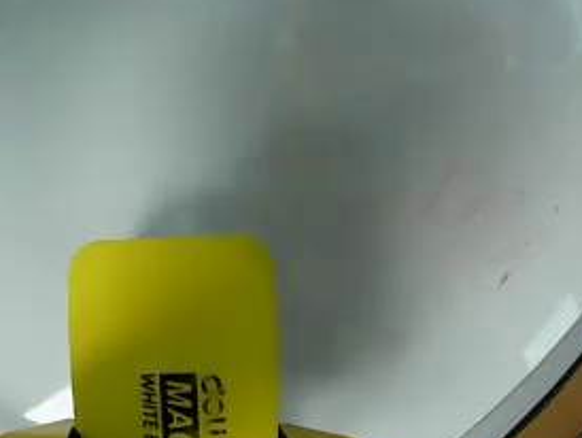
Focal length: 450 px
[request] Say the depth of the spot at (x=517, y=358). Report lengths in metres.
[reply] In this image, the depth of the spot at (x=517, y=358) is roughly 0.181m.
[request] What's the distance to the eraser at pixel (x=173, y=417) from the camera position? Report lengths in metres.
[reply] Along the camera's viewing axis, the eraser at pixel (x=173, y=417) is 0.086m out.
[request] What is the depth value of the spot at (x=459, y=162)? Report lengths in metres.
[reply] The spot at (x=459, y=162) sits 0.186m from the camera.
